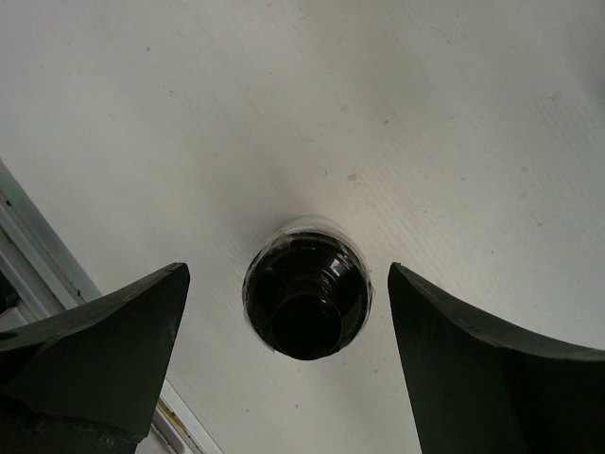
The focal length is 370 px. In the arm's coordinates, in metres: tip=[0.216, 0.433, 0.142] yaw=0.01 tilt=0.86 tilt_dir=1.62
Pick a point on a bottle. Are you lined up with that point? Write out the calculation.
Bottle: pixel (307, 292)
Spot straight below the gripper: (287, 273)
Gap right in the picture ≈ 0.009 m
Gap up in the picture ≈ -0.004 m
Picture right, in the arm's axes = (cos(yaw), sin(yaw)) = (cos(0.01), sin(0.01)) = (1.000, 0.010)
Picture up, in the arm's axes = (-sin(yaw), cos(yaw)) = (-0.010, 1.000)
Move = gap right × picture right + gap up × picture up = 0.009 × (1.000, 0.010) + (-0.004) × (-0.010, 1.000) = (0.009, -0.004) m
New position = tip + move = (0.216, 0.433) + (0.009, -0.004) = (0.225, 0.429) m
Length of the move = √(0.009² + (-0.004)²) = 0.010 m
Lined up (within 0.02 m)? 0.010 < 0.02, so yes
